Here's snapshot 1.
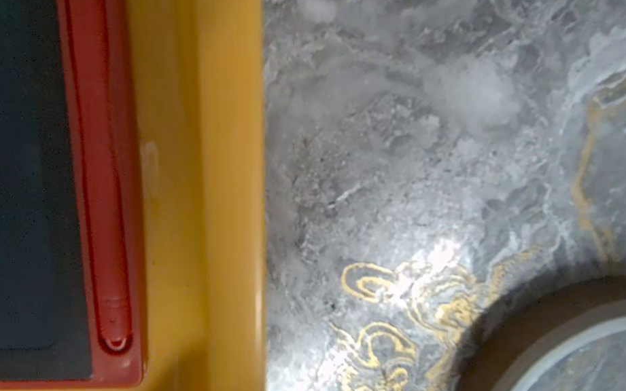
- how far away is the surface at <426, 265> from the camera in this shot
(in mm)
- 137 millimeters.
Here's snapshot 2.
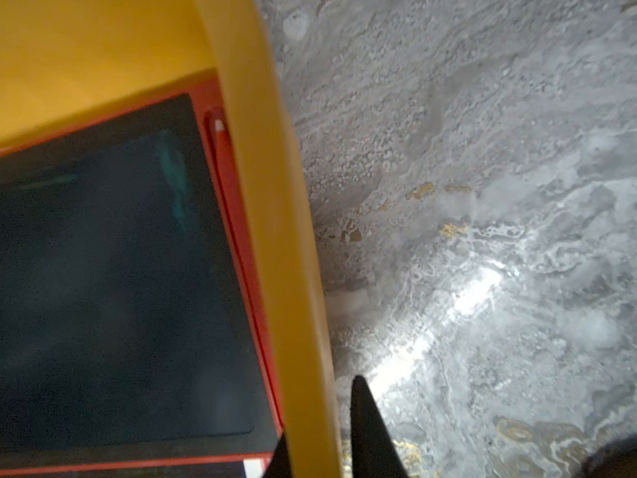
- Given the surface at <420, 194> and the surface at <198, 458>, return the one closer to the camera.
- The surface at <420, 194>.
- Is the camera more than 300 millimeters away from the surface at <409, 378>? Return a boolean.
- False
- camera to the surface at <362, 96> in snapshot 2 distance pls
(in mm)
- 114 millimeters.
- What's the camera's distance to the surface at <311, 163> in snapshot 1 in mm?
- 131 millimeters.
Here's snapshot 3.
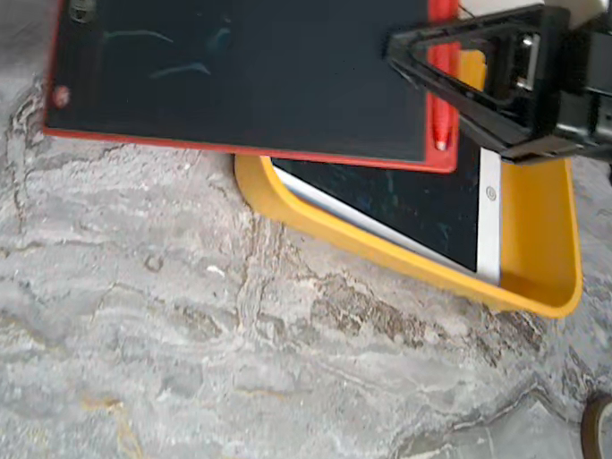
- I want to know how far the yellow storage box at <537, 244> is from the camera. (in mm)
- 642 millimeters.
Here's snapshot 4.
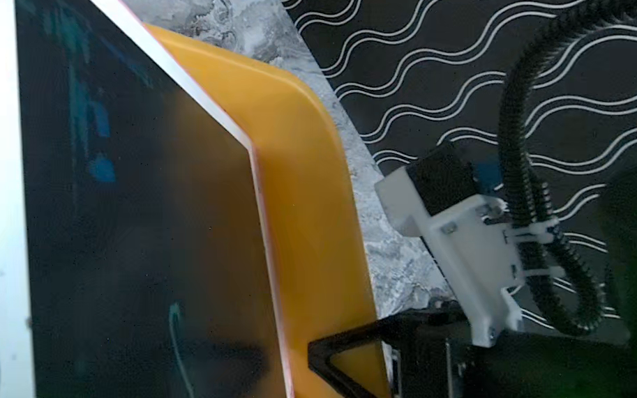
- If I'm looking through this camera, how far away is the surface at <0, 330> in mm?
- 61 millimeters.
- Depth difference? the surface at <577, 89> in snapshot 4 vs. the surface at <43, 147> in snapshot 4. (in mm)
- 370 millimeters.
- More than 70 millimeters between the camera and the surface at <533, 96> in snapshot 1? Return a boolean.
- True
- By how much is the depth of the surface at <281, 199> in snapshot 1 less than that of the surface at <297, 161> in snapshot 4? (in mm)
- 207 millimeters.
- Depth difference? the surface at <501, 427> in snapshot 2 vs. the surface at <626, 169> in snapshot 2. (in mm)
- 25 millimeters.
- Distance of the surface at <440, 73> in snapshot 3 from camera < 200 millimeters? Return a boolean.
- False
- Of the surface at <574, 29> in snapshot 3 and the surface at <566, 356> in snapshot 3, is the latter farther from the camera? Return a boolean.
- True
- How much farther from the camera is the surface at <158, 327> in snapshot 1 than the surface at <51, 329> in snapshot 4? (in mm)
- 58 millimeters.
